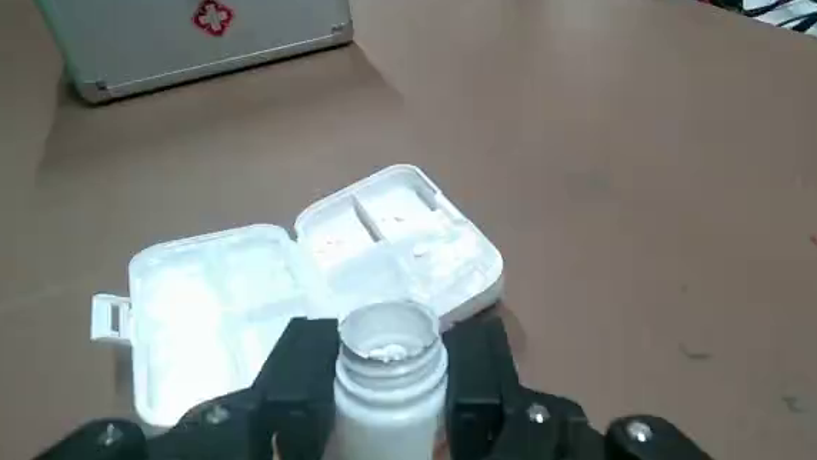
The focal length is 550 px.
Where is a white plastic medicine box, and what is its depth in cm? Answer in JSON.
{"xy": [216, 297], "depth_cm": 25.2}
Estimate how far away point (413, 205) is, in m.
0.29
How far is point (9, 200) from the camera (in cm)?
36.7
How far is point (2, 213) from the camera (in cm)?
35.4
